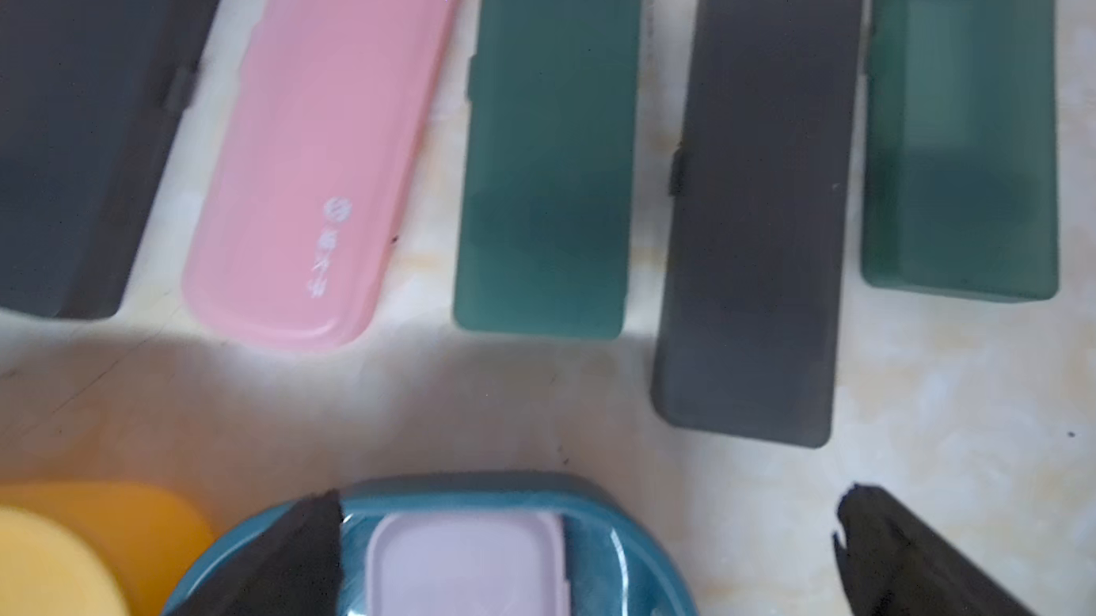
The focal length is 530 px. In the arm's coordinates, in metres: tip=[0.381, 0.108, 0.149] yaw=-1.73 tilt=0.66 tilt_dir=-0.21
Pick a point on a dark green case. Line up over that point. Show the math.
Dark green case: pixel (541, 278)
Where the gripper would land: (584, 429)
Offset right in the picture ≈ -0.019 m
Offset up in the picture ≈ 0.059 m
Picture right, in the arm's axes = (cos(yaw), sin(yaw)) = (cos(-1.73), sin(-1.73)) = (-0.159, -0.987)
Picture up, in the arm's axes = (-sin(yaw), cos(yaw)) = (0.987, -0.159)
Move = offset right × picture right + offset up × picture up = -0.019 × (-0.159, -0.987) + 0.059 × (0.987, -0.159) = (0.061, 0.009) m
Target = tip + move = (0.381, 0.108) + (0.061, 0.009) = (0.442, 0.117) m
Length of the move = √(0.061² + 0.009²) = 0.062 m
Lined up before the move (within 0.02 m)? 0.062 ≥ 0.02, so no
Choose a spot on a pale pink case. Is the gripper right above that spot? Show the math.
Pale pink case: pixel (351, 37)
Where the gripper would land: (584, 429)
Offset right in the picture ≈ -0.104 m
Offset up in the picture ≈ 0.158 m
Picture right, in the arm's axes = (cos(yaw), sin(yaw)) = (cos(-1.73), sin(-1.73)) = (-0.159, -0.987)
Picture up, in the arm's axes = (-sin(yaw), cos(yaw)) = (0.987, -0.159)
Move = offset right × picture right + offset up × picture up = -0.104 × (-0.159, -0.987) + 0.158 × (0.987, -0.159) = (0.172, 0.078) m
Target = tip + move = (0.381, 0.108) + (0.172, 0.078) = (0.553, 0.186) m
Length of the move = √(0.172² + 0.078²) = 0.189 m
Lined up (within 0.02 m)? 0.189 ≥ 0.02, so no
